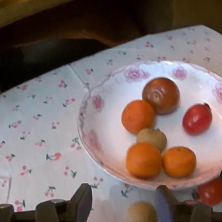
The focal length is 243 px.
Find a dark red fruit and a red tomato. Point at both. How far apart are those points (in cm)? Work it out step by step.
Dark red fruit: at (160, 96), depth: about 25.6 cm
Red tomato: at (197, 119), depth: about 24.3 cm
Gap across the image: about 4.4 cm
Depth gap = 25.6 - 24.3 = 1.3 cm
Straight-line distance = sqrt(gap across the image^2 + depth gap^2) = sqrt(4.4^2 + 1.3^2) = 4.6 cm
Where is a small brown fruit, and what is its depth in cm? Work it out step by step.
Pixel: (151, 138)
Edges: (138, 132), (167, 143)
Apparent size = sqrt((167 - 138)^2 + (143 - 132)^2) = 31 px
Physical size: about 3.0 cm
Depth = focal length * physical size / apparent size = 243 * 3.0 / 31 = 23.5 cm
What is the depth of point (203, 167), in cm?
22.7
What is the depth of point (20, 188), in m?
0.238
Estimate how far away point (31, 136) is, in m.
0.284
